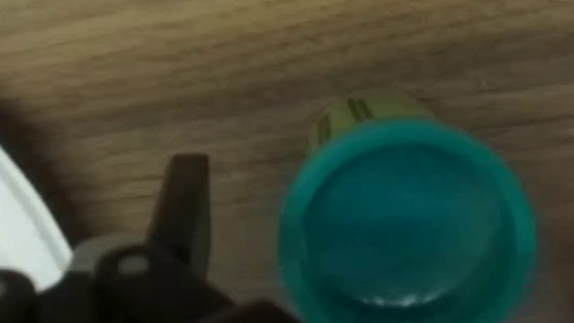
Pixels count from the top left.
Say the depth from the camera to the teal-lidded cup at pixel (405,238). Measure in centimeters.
16.6 centimeters.

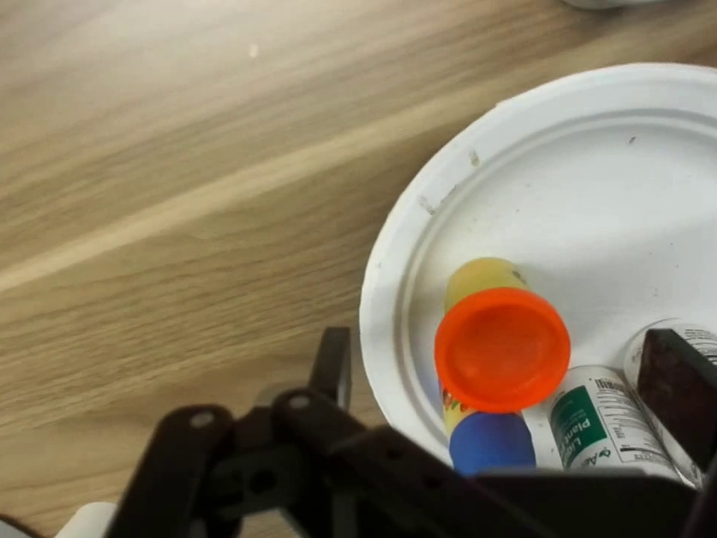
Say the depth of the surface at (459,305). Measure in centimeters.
19.3 centimeters.

